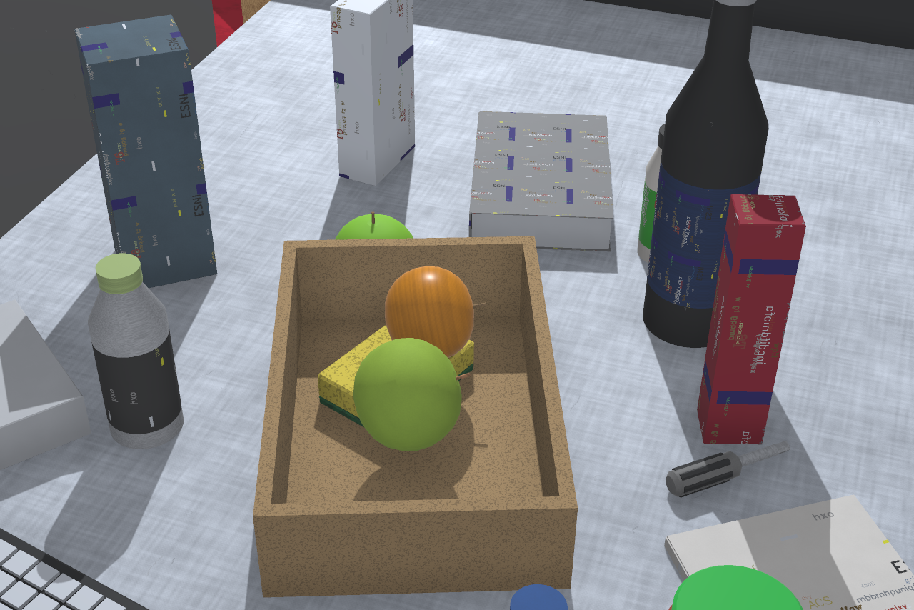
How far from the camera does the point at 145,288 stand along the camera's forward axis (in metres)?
0.90

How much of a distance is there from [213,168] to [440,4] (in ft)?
1.45

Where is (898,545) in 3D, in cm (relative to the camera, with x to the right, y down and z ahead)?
(29.9, 16.3, 88.3)

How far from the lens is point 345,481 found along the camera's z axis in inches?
36.35

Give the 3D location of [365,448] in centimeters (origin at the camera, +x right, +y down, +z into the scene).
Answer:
(-6.7, 10.5, 95.0)

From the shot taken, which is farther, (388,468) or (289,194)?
(289,194)

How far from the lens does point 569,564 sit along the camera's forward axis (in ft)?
2.74

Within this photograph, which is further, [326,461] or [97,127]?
[97,127]

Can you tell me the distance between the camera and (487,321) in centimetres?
107.2

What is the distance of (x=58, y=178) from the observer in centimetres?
153.7

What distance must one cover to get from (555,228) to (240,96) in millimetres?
425

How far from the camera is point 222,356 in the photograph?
3.409 ft

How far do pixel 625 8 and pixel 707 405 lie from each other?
76.1cm

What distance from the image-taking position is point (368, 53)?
116.2 centimetres

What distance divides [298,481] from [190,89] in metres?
0.32

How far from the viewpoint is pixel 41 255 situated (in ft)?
3.77

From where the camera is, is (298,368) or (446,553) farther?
(298,368)

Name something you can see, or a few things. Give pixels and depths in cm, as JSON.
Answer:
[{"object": "screwdriver", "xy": [715, 469], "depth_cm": 91.5}]
